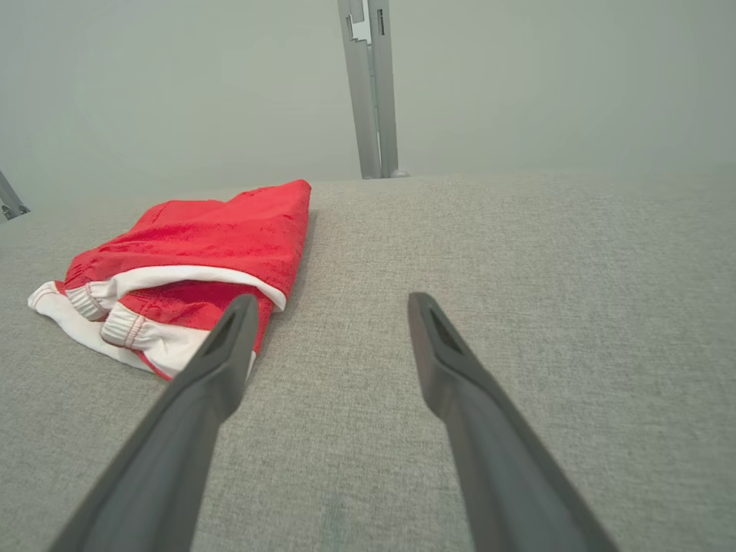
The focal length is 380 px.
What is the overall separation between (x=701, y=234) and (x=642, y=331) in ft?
0.381

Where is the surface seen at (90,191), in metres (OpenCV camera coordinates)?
(-0.695, -0.214, 0.863)

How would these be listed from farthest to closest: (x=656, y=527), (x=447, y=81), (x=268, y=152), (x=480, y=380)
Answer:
(x=268, y=152) → (x=447, y=81) → (x=656, y=527) → (x=480, y=380)

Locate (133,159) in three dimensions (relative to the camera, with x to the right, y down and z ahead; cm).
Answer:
(-52.5, -26.4, 78.7)

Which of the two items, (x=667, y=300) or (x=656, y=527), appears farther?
(x=667, y=300)

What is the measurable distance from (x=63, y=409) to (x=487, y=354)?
246 millimetres

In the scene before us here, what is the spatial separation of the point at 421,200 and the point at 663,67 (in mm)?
477

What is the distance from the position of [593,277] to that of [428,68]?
0.499m

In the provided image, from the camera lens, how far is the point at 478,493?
0.066m

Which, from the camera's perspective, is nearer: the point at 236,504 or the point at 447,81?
the point at 236,504

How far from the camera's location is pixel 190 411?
2.74 inches

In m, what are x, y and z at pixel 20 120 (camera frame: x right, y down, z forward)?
(-0.814, -0.368, 0.771)

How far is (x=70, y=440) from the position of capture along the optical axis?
0.613 feet

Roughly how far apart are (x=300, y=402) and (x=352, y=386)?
0.028 m

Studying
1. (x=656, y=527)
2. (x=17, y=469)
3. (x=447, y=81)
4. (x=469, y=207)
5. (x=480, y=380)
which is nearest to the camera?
(x=480, y=380)

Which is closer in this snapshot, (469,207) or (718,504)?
(718,504)

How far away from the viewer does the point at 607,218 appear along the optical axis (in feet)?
0.971

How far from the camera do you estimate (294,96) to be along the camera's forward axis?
0.658 metres

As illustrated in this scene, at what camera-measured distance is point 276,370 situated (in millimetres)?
207

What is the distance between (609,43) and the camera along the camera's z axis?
55.8 centimetres

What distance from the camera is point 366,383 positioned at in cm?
19.6

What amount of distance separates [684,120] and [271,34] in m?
0.645

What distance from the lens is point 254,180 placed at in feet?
2.530
